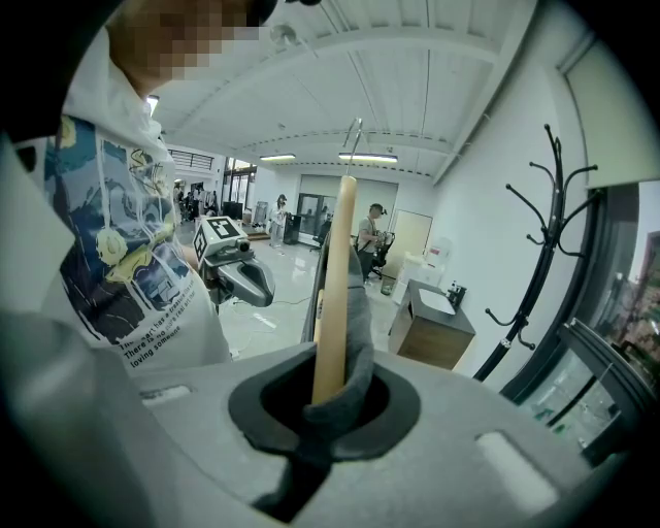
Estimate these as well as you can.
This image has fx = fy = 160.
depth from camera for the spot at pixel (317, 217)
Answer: 16.4ft
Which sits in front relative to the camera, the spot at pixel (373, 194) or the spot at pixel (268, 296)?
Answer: The spot at pixel (268, 296)
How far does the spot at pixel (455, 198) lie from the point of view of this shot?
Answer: 6.6ft
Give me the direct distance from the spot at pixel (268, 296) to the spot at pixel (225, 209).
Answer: 15.2ft
